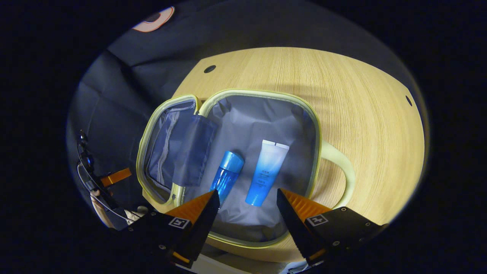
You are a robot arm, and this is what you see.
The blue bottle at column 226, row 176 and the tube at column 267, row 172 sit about 7cm from each other.
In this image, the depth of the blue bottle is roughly 21cm.
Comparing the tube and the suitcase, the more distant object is the suitcase.
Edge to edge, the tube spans 4cm.
